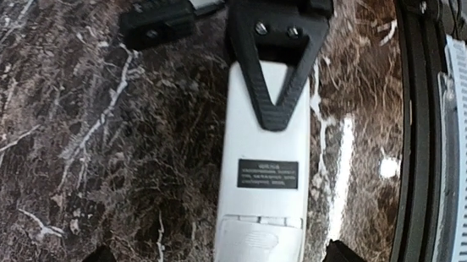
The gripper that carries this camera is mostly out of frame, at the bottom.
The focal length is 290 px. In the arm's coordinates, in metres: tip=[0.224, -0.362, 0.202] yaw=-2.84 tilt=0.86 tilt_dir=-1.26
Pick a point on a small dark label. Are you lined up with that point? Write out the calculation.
Small dark label: pixel (256, 173)
Spot straight below the gripper: (223, 251)
Error right in the image ≈ 0.020 m
Error up in the image ≈ 0.045 m
Image right, in the arm's axes = (cos(yaw), sin(yaw)) = (cos(-2.84), sin(-2.84)) = (-0.955, -0.297)
Image up, in the arm's axes = (-sin(yaw), cos(yaw)) = (0.297, -0.955)
Move = error right * image right + error up * image up = 0.020 * (-0.955, -0.297) + 0.045 * (0.297, -0.955) = (-0.006, -0.049) m
New position = tip + move = (0.224, -0.362) + (-0.006, -0.049) = (0.218, -0.411) m
Distance to move = sqrt((-0.006)^2 + (-0.049)^2) = 0.049 m
Lined up (within 0.02 m)? 0.049 >= 0.02, so no
